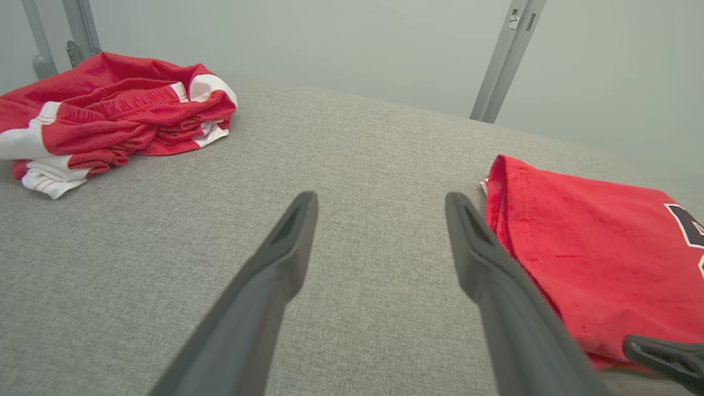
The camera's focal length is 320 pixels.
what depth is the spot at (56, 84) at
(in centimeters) 30.6
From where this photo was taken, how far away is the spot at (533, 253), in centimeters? 22.8
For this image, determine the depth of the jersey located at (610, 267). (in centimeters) 22.1
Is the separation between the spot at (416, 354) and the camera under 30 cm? Yes.
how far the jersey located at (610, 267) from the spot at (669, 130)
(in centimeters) 79.3
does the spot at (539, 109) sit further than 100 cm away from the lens No.
